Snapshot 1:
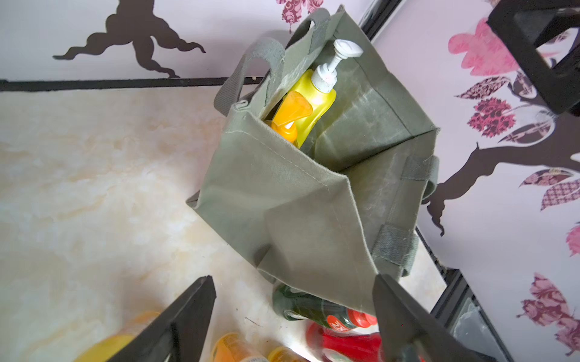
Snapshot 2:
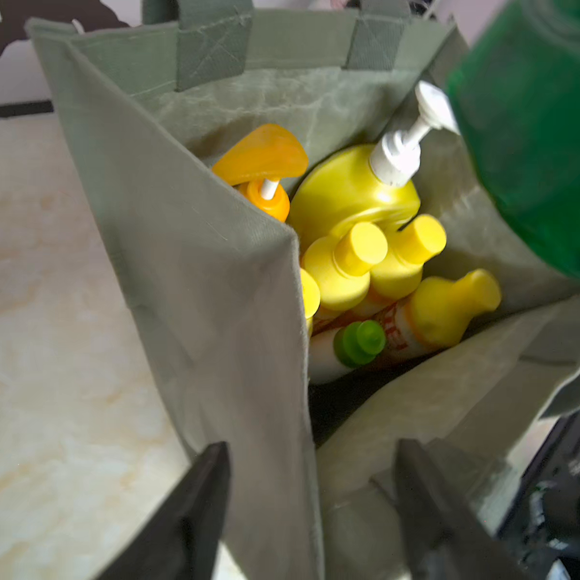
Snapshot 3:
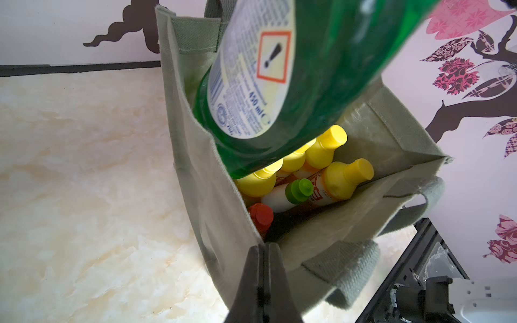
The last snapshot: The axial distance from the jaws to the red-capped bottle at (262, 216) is 86 millimetres.
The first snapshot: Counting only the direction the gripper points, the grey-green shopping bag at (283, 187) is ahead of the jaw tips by 112 millimetres.
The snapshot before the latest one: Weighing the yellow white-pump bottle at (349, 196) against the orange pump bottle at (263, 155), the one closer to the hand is the orange pump bottle.
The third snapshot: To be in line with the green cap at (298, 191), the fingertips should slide 51 millimetres right.
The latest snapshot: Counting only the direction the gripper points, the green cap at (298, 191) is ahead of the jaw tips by 135 millimetres.
